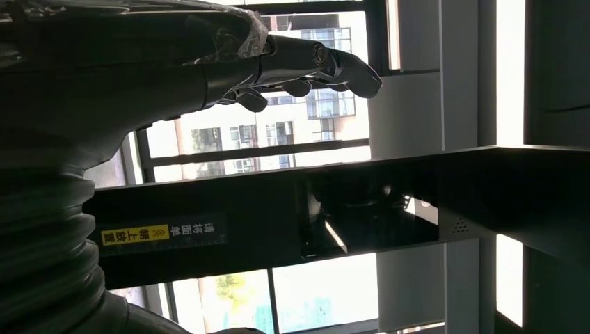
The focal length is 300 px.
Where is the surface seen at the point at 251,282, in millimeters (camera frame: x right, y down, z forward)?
(-395, 1021, 2691)

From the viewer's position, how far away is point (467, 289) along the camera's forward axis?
2.67 meters

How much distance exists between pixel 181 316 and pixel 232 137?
168.7cm

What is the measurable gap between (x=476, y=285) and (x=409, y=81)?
1927 mm

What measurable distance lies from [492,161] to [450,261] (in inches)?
98.16

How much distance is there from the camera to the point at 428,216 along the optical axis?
51.3 centimetres

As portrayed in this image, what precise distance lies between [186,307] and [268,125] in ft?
5.94

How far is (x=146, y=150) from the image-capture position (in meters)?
2.70

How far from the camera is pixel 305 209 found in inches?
19.25

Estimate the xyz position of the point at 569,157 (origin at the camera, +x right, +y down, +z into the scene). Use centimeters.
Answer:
(37.1, -1.4, 40.4)

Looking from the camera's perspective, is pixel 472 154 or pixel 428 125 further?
pixel 428 125

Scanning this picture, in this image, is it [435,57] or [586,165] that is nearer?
[586,165]

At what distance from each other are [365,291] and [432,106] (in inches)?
71.99

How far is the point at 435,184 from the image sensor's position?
1.679ft

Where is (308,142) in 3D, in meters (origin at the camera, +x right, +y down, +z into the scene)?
(0.122, -0.245, 2.847)

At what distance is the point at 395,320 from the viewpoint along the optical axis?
2779mm

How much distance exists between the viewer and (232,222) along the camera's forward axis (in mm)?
478

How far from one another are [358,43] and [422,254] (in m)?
2.02

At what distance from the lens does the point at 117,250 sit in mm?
474

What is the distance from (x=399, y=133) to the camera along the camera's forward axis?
272.2 centimetres

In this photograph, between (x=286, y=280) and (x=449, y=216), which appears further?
(x=286, y=280)
